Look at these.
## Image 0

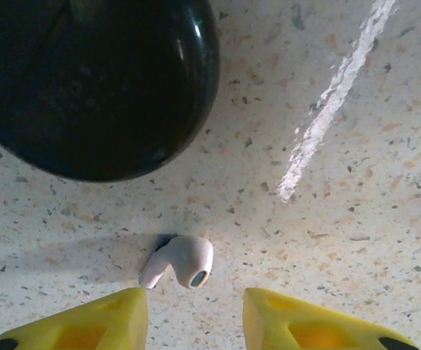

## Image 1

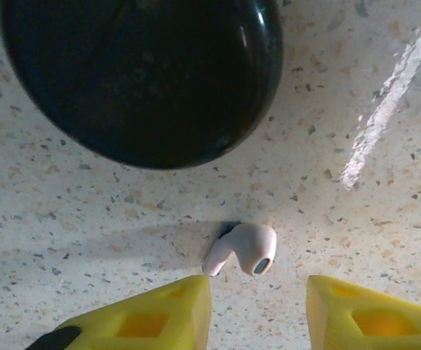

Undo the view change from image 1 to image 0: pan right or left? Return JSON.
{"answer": "left"}
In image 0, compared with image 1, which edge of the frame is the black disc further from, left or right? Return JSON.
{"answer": "right"}
